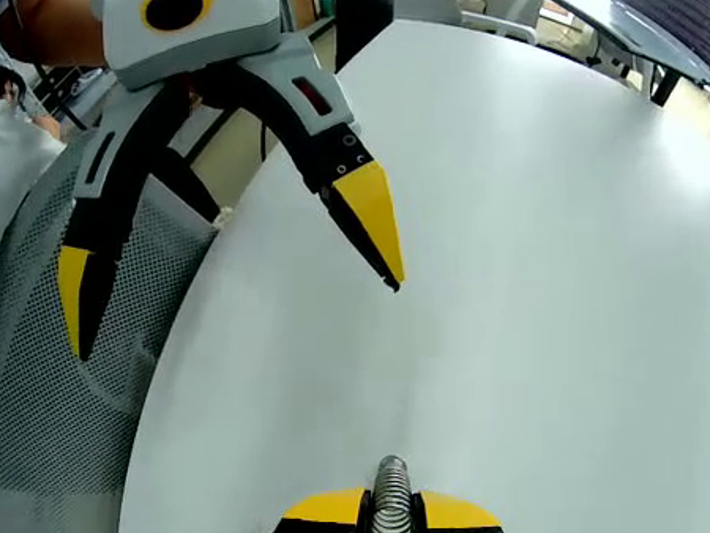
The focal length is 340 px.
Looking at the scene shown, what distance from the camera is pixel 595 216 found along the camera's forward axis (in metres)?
0.245

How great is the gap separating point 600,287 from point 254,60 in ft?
0.895

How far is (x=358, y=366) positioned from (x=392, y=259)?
10.6 cm

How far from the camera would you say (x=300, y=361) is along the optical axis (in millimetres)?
211

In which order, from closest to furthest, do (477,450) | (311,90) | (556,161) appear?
(311,90)
(477,450)
(556,161)

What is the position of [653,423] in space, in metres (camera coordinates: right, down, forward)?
(0.228, 0.106, 0.157)

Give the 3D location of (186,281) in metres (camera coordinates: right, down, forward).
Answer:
(-0.148, 0.007, 0.270)

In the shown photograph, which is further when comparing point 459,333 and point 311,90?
point 459,333

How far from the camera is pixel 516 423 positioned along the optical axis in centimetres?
17.7

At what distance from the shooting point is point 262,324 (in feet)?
0.745

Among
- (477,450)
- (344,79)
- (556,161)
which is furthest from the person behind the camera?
(344,79)

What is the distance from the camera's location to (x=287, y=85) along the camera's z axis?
0.411 feet

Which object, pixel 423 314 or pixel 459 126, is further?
pixel 459 126

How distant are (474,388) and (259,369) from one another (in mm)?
142

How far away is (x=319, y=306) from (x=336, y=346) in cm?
3.1

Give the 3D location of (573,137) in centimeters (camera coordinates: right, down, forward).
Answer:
(23.2, -15.6, 29.5)

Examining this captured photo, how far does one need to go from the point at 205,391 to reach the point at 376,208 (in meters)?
0.178

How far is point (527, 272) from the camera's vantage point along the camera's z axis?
22.5 cm

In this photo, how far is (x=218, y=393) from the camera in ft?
0.679

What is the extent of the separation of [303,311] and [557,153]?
28.6cm

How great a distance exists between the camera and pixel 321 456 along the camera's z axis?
0.181 meters

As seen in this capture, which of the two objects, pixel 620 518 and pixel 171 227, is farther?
pixel 171 227

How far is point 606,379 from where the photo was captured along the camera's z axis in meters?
0.180
